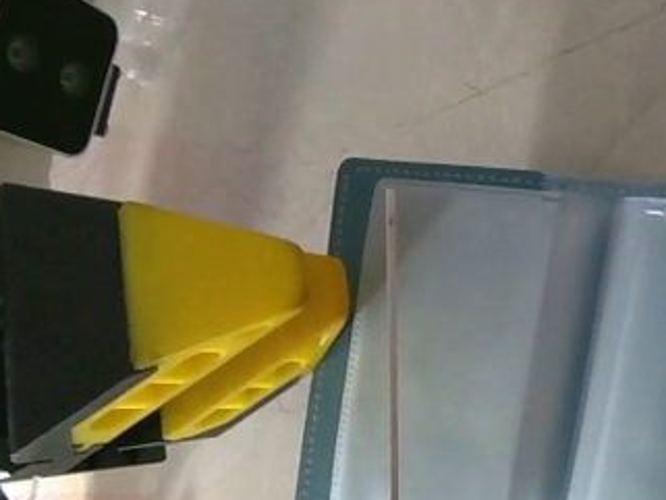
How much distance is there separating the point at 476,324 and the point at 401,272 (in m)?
0.026

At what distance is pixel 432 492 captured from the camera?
0.198m

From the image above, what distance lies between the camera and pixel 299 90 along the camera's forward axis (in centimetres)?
31.9

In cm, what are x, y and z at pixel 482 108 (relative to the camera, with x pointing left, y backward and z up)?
(-4.1, -22.5, 3.9)

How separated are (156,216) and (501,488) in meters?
0.097

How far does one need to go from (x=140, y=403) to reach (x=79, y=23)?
0.365 feet

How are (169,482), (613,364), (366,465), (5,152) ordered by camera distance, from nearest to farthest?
(613,364), (366,465), (5,152), (169,482)

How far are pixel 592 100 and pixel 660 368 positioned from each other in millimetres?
70

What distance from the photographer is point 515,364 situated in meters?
0.183

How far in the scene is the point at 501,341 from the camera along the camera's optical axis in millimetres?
188

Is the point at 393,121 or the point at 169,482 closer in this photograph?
the point at 393,121

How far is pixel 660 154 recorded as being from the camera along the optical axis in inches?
6.83

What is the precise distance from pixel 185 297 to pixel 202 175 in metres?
0.229

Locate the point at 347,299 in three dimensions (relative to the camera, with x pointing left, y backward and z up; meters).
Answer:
(-0.004, -0.195, -0.012)

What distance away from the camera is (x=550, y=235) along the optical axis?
18.1 cm

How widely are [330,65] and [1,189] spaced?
0.495ft

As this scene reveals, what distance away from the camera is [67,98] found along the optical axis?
0.230m

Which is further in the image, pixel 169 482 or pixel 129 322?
pixel 169 482

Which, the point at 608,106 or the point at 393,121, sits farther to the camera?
the point at 393,121

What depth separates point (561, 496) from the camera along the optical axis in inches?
6.64

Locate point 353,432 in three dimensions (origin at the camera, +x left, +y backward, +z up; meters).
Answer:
(-0.005, -0.206, -0.047)

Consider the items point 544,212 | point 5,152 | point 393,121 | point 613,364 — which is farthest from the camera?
point 393,121

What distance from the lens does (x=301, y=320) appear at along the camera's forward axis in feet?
0.628
